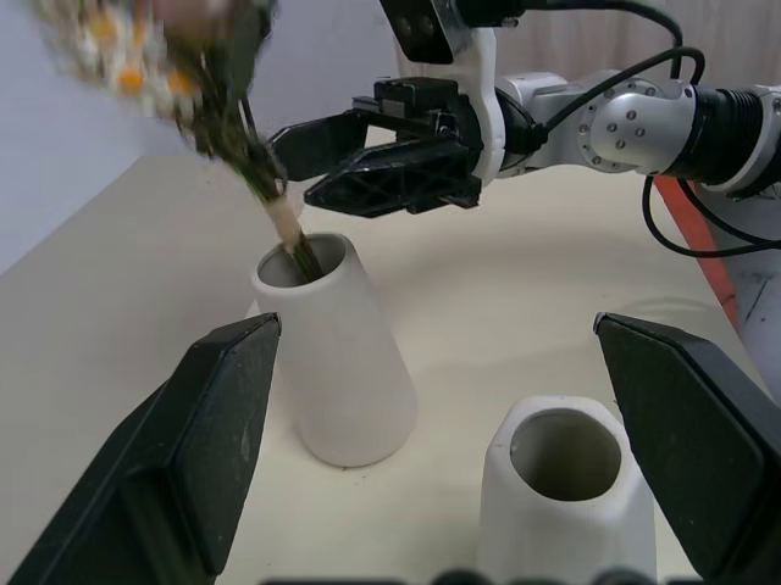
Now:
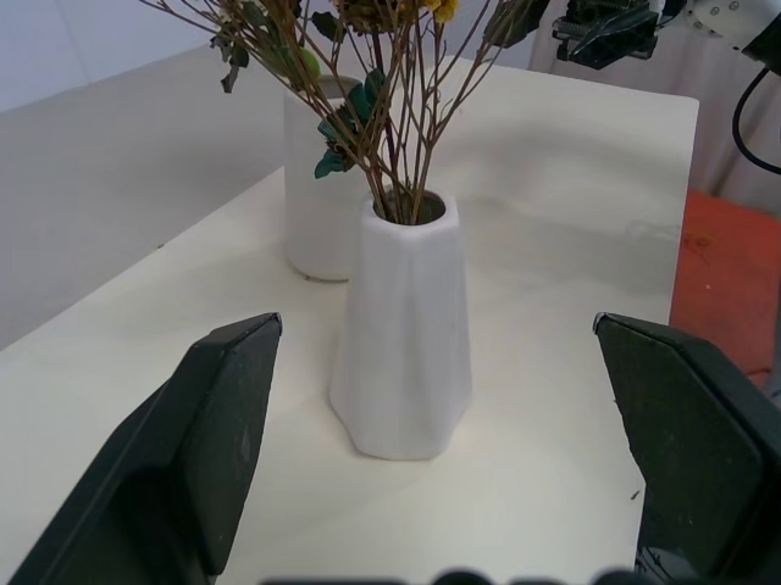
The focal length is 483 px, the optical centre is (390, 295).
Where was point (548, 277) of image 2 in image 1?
hidden
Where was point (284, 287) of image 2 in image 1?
[339, 491]
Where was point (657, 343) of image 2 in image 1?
on the gripper
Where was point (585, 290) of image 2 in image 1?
hidden
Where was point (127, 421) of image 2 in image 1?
on the gripper
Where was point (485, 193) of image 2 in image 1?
[484, 274]
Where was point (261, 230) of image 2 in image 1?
[272, 422]
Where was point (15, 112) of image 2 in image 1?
out of view
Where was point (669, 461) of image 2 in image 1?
on the gripper
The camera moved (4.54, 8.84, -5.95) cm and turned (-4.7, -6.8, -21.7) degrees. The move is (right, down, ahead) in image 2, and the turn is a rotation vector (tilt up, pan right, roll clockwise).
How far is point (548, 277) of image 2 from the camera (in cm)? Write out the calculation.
In image 1: hidden, so can't triangulate
Depth ~ 37.7 cm
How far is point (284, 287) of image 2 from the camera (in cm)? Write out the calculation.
In image 1: (339, 491)
Lens distortion: small
Without the rotation = (339, 491) rotated by (4.7, 6.8, 21.7) degrees = (337, 424)
Parallax in y = 424 - 287 = 137 px
Pixels from centre = 424 - 295 = 129 px
Depth = (focal length * move down - pixels from centre * move ahead) / parallax = (483 * 8.84 - 129 * (-5.95)) / 137 = (4269.72 - (-767.55)) / 137 = 5037.27 / 137 = 36.8 cm
